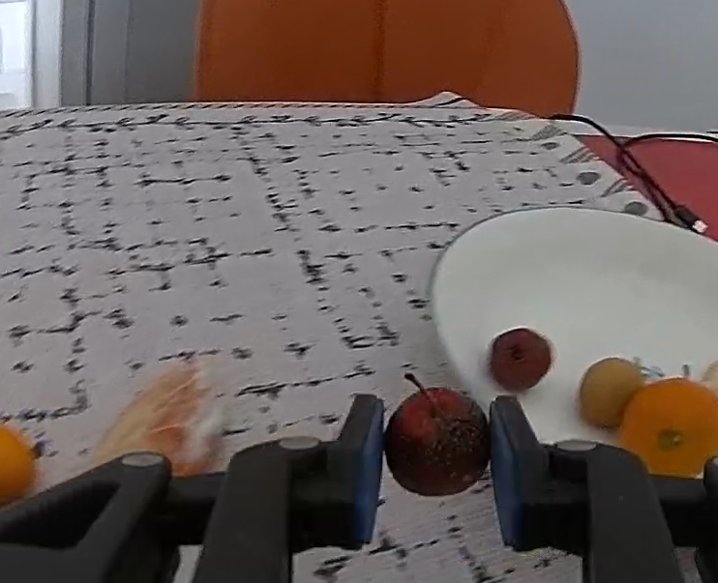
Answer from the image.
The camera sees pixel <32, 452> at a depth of 222 millimetres.
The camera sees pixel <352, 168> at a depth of 419 millimetres.
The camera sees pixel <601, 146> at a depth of 538 millimetres.
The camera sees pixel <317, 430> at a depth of 253 millimetres.
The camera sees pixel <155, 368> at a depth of 265 millimetres.
